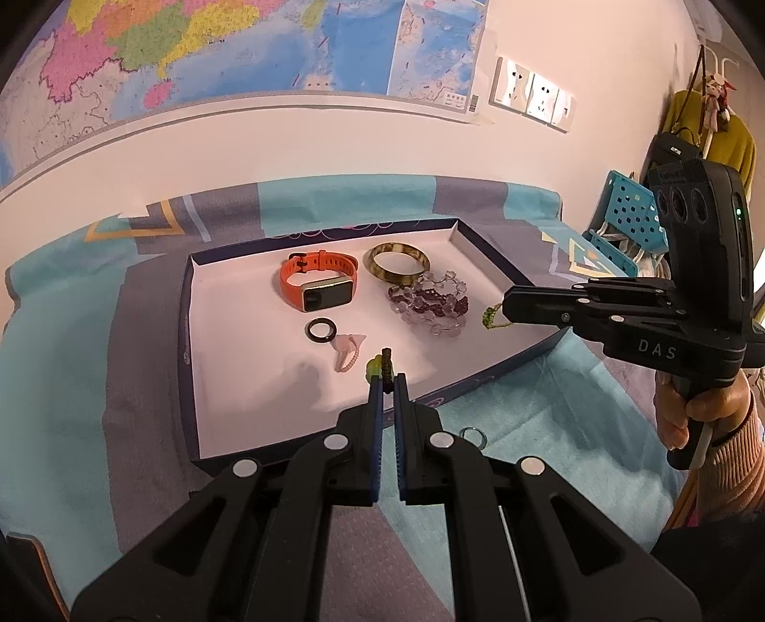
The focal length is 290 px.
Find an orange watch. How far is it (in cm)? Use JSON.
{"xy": [328, 292], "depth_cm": 22.7}
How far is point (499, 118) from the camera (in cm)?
39.1
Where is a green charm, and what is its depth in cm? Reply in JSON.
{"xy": [487, 320], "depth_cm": 17.9}
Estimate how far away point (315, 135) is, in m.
0.31
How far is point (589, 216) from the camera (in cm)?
73.1
